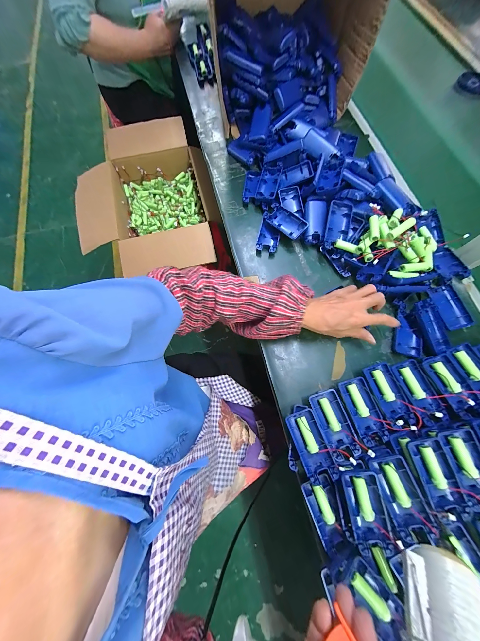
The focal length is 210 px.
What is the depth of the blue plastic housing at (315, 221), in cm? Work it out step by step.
Edge pixels: (316, 198), (314, 244)
Actual span ≈ 9.4 cm
Span in the image = √((316 − 314)² + (244 − 198)²) = 46 px
Distance = focal length × actual span ÷ span in the image = 210 × 9.4 ÷ 46 = 42.9 cm
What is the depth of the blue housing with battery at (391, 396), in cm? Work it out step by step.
Edge pixels: (373, 365), (411, 429)
Actual span ≈ 11.7 cm
Span in the image = √((411 − 373)² + (429 − 365)²) = 74 px
Distance = focal length × actual span ÷ span in the image = 210 × 11.7 ÷ 74 = 33.2 cm
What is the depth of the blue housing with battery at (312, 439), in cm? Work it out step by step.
Edge pixels: (298, 405), (333, 481)
Actual span ≈ 12.3 cm
Span in the image = √((333 − 298)² + (481 − 405)²) = 84 px
Distance = focal length × actual span ÷ span in the image = 210 × 12.3 ÷ 84 = 30.8 cm
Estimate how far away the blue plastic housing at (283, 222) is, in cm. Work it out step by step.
Edge pixels: (268, 213), (301, 235)
Actual span ≈ 8.2 cm
Span in the image = √((301 − 268)² + (235 − 213)²) = 40 px
Distance = focal length × actual span ÷ span in the image = 210 × 8.2 ÷ 40 = 43.0 cm
